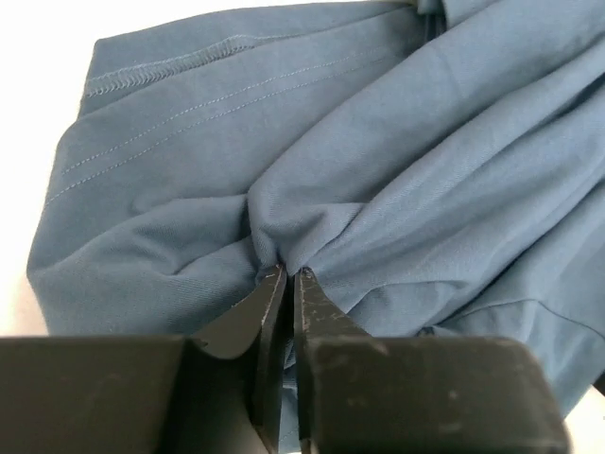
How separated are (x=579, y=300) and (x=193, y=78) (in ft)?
0.865

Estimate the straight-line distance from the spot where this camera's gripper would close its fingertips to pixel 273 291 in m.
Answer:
0.038

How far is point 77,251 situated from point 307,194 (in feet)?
0.288

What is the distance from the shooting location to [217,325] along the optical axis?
85 mm

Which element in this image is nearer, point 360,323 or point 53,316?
point 53,316

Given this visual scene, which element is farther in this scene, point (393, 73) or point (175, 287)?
point (393, 73)

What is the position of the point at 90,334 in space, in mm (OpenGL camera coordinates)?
(-76, -36, -129)

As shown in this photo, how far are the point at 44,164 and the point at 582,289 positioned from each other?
0.305m

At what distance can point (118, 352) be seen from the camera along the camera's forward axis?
0.109ft

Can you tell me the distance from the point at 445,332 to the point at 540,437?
16.1 centimetres

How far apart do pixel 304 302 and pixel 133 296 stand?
0.218ft

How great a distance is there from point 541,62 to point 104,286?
0.218 meters

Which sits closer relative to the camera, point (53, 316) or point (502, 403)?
point (502, 403)

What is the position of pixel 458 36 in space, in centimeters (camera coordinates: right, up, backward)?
(6.9, 8.8, -16.4)

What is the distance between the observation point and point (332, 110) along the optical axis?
0.168 m

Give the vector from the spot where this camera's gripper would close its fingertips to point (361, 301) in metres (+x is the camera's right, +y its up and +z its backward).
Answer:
(0.030, -0.014, -0.011)

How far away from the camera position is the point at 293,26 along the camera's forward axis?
167 millimetres

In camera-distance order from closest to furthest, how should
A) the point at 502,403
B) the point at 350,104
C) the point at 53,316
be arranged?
the point at 502,403, the point at 53,316, the point at 350,104

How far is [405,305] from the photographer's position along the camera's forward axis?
16.3 centimetres

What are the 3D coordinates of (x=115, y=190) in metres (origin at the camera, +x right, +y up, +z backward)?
(-0.073, 0.016, -0.141)

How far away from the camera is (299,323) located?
0.088 metres

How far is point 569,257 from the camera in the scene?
20.5cm

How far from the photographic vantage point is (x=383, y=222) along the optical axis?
0.152m

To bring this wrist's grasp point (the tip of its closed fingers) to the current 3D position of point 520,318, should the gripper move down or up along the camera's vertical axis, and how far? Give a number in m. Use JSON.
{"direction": "down", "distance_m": 0.027}

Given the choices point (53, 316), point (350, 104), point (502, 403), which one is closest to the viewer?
point (502, 403)

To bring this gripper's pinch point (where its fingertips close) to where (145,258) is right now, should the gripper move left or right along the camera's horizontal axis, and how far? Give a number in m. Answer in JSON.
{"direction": "left", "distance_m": 0.053}

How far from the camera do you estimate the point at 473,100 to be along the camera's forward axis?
173mm
